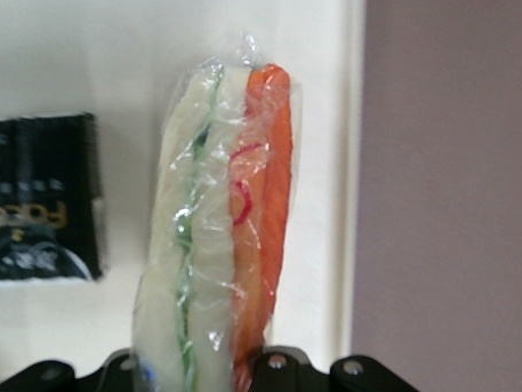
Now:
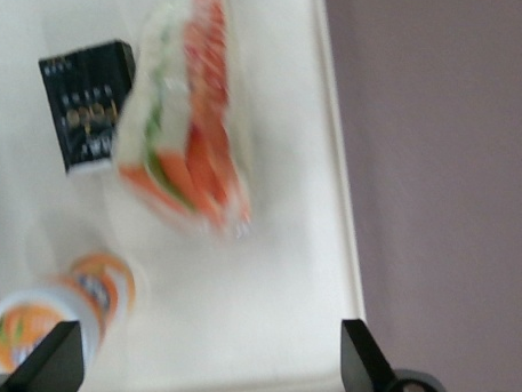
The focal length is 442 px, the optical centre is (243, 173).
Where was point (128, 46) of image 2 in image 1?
[91, 118]
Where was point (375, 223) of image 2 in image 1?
hidden
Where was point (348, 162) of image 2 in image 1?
[348, 303]
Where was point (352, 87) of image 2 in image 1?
[368, 214]
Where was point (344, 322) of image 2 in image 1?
on the gripper
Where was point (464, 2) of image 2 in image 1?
[506, 138]
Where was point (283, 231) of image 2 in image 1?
hidden
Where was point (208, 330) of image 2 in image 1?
out of view
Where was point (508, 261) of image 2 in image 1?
out of view
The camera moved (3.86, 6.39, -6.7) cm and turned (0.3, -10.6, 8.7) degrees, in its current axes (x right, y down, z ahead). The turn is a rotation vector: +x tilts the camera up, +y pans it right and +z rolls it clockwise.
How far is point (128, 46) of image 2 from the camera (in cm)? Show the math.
Match in image 1: (91, 118)
Lens distortion: small
Without the rotation = (91, 118) rotated by (-0.3, 10.6, -8.7) degrees = (172, 139)
Disparity in y = 139 - 46 = 93 px
Pixels from centre = 139 - 173 = -34 px
Depth = (focal length · move down - pixels from centre · move ahead) / disparity = (442 · 6.39 - (-34) · (-6.7)) / 93 = (2824.38 - 227.8) / 93 = 2596.58 / 93 = 27.9 cm
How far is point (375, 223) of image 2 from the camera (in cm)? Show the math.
Match in image 1: hidden, so can't triangulate
Estimated depth ≈ 28.5 cm
